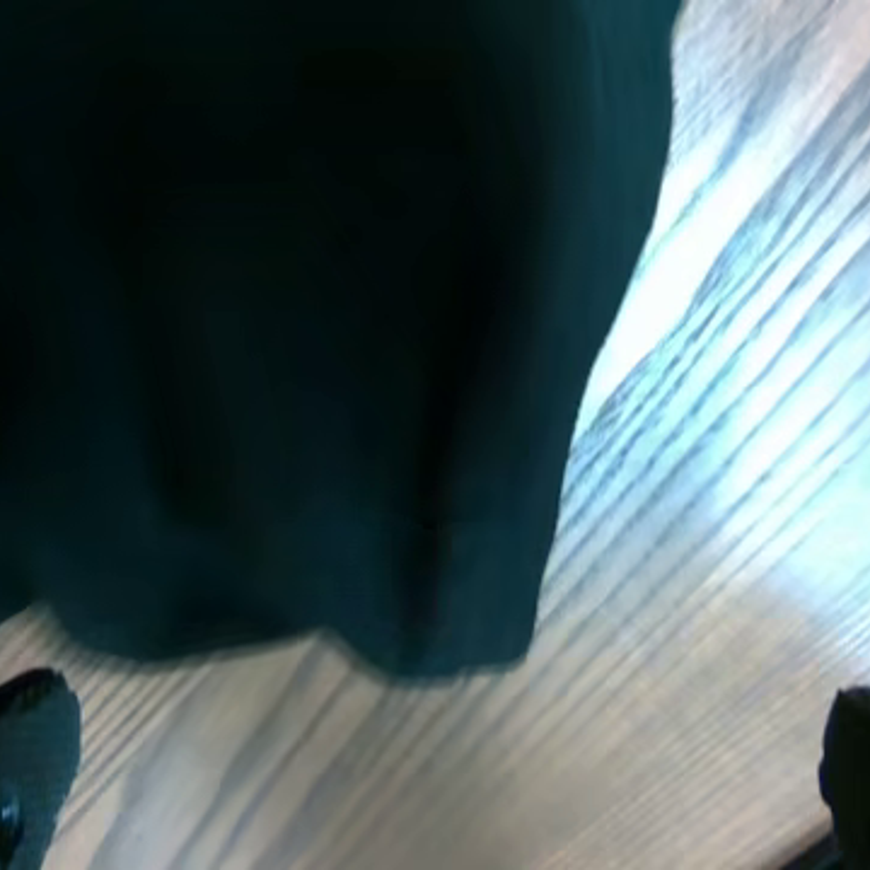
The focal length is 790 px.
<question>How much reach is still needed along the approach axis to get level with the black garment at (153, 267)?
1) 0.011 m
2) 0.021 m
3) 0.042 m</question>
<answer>3</answer>
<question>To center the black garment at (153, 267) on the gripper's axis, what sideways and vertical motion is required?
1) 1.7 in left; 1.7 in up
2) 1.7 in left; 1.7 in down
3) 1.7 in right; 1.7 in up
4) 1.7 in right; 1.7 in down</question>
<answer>1</answer>
